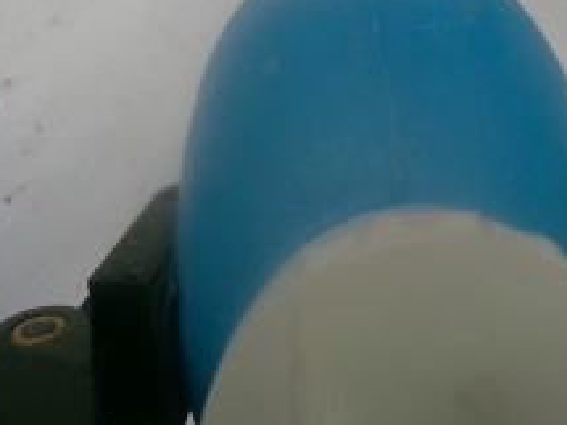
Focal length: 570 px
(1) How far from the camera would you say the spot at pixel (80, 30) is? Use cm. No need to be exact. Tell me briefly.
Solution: Looks like 23 centimeters.
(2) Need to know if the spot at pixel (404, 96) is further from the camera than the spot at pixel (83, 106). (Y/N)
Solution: N
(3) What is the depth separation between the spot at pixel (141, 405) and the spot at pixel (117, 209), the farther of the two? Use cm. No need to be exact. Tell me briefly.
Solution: Around 16 centimeters, I think.
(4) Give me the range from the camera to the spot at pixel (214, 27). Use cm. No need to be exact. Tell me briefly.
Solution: Looks like 22 centimeters.
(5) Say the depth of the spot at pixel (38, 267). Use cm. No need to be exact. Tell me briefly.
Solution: 24 centimeters, roughly.
